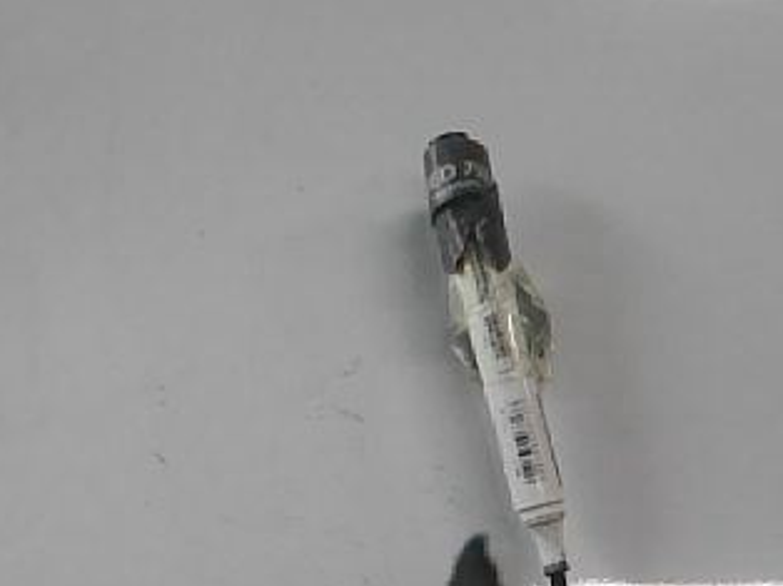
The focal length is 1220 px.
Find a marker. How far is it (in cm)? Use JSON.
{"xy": [497, 305], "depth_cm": 34.6}
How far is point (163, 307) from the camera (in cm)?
37.1
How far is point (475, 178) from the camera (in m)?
0.349
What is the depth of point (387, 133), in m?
0.384
